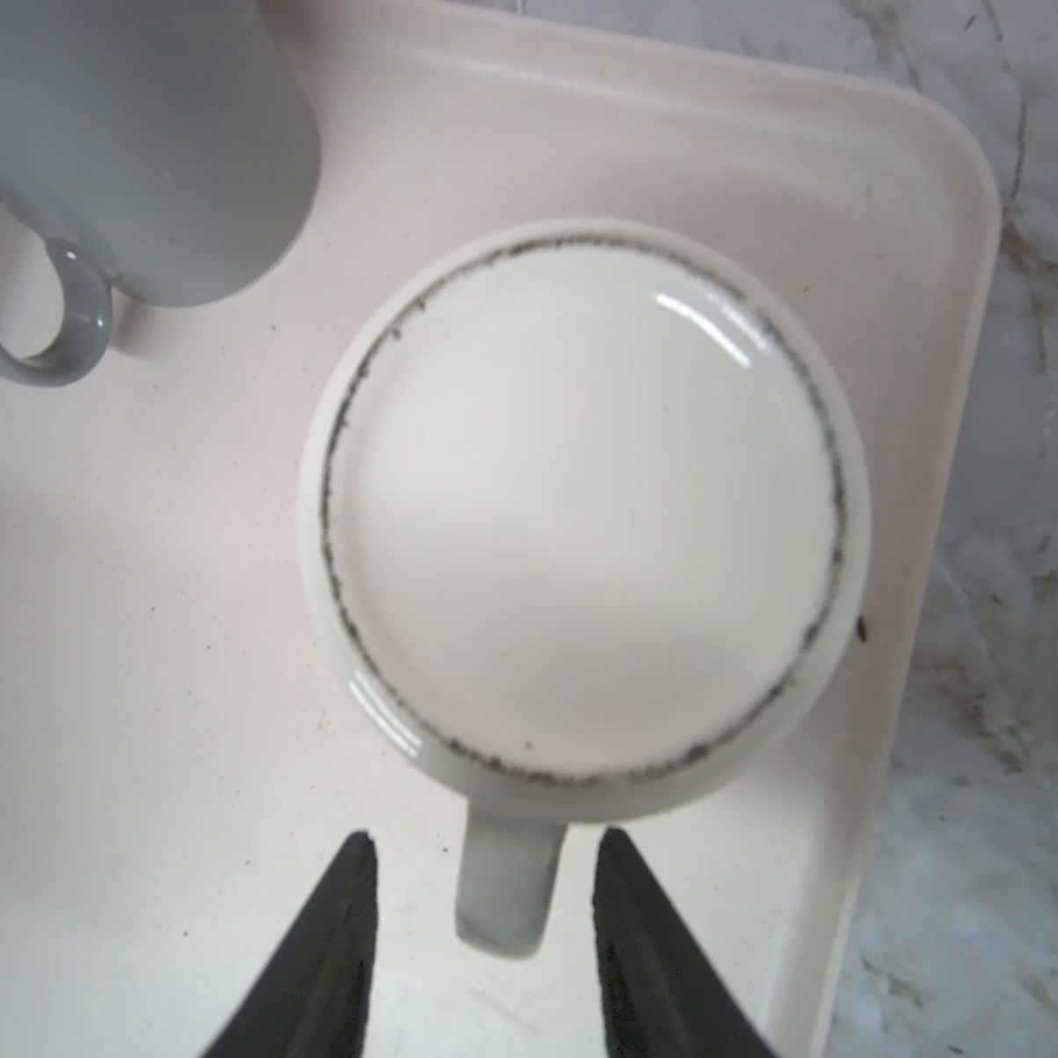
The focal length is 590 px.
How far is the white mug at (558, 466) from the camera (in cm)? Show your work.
True span ≈ 7.7 cm
Opposite edges: (456, 250), (710, 789)
Apparent span = √((710 − 456)² + (789 − 250)²) = 596 px
Distance = focal length × true span ÷ apparent span = 590 × 7.7 ÷ 596 = 7.6 cm
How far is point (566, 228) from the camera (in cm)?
8.5
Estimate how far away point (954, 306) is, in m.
0.154
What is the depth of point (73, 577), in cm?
17.3
